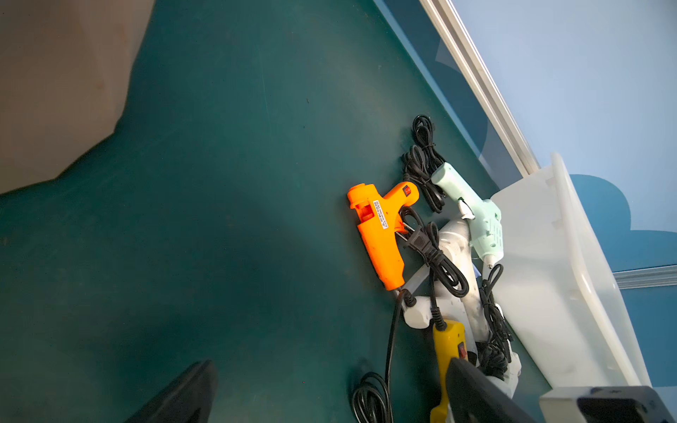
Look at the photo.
Pick the nearer of the point at (x=117, y=297) and the point at (x=517, y=42).
Answer: The point at (x=117, y=297)
Give the depth of the point at (x=86, y=183) relative to the camera. Roughly is fine.
Answer: 5 inches
As seen in the photo, which lies farther from the camera: the point at (x=565, y=59) or the point at (x=301, y=173)?
Answer: The point at (x=565, y=59)
Which is the closer of the two, the point at (x=327, y=322) or the point at (x=349, y=93)?
Answer: The point at (x=327, y=322)
